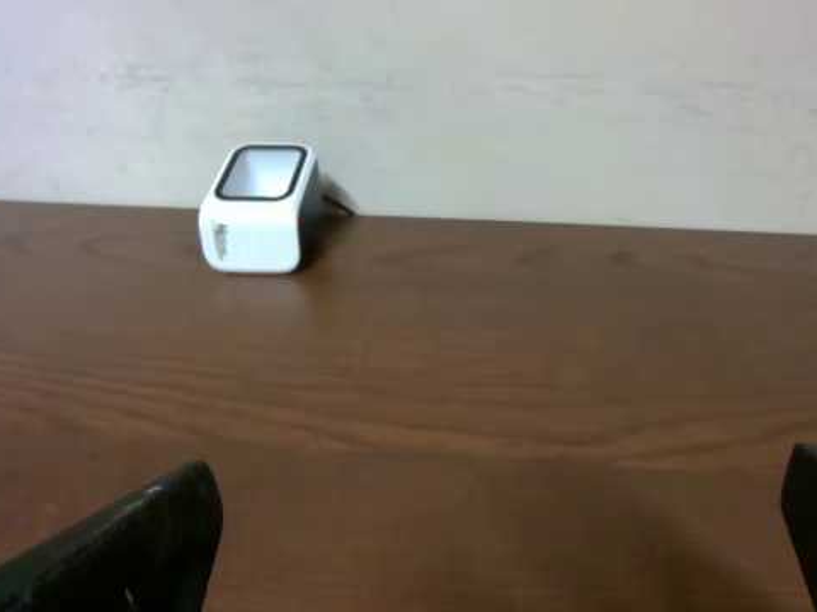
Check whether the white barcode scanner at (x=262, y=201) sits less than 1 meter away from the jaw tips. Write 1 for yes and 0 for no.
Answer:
1
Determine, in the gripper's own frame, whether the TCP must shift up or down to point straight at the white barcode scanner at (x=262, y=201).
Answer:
down
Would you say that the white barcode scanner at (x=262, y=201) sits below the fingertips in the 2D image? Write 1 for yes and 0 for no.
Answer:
0
